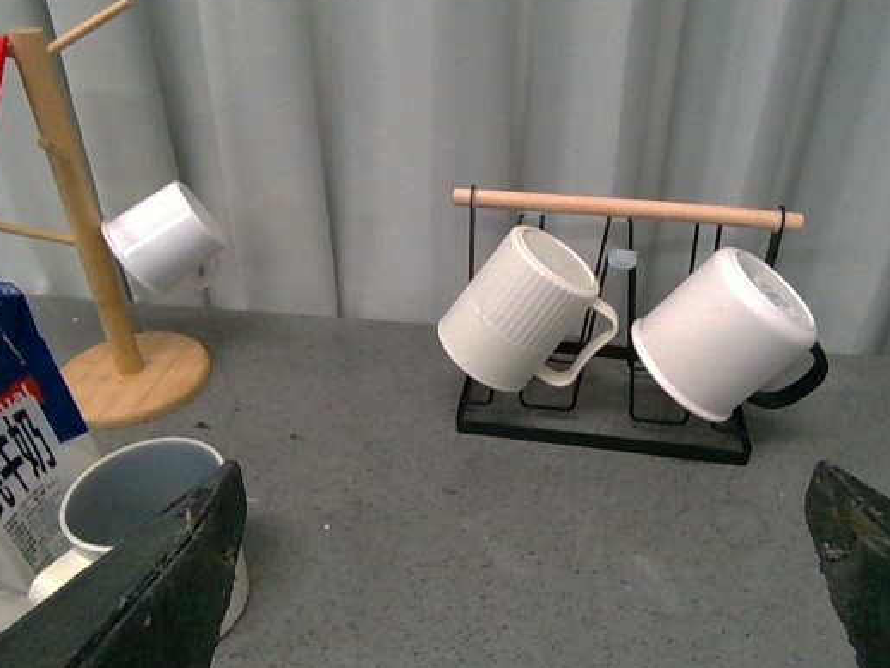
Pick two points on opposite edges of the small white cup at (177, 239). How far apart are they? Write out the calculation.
Real span ≈ 7.3 cm
Opposite edges: (127, 270), (211, 220)
Apparent span = √((211 - 127)² + (270 - 220)²) = 98 px
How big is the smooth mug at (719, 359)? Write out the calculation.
Real span ≈ 10.9 cm
Opposite edges: (675, 399), (796, 292)
Apparent span = √((796 - 675)² + (399 - 292)²) = 162 px
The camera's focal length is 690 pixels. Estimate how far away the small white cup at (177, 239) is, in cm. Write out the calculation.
Depth = focal length · real span / apparent span = 690 · 7.3 / 98 = 51.4 cm
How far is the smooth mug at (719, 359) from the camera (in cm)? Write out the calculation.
Depth = focal length · real span / apparent span = 690 · 10.9 / 162 = 46.4 cm
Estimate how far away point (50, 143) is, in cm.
46.9
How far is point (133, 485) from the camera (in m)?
0.391
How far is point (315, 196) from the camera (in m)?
0.635
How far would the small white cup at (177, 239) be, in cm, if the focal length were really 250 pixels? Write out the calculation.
Depth = focal length · real span / apparent span = 250 · 7.3 / 98 = 18.6 cm
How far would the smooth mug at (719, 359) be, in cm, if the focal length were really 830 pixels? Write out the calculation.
Depth = focal length · real span / apparent span = 830 · 10.9 / 162 = 55.8 cm
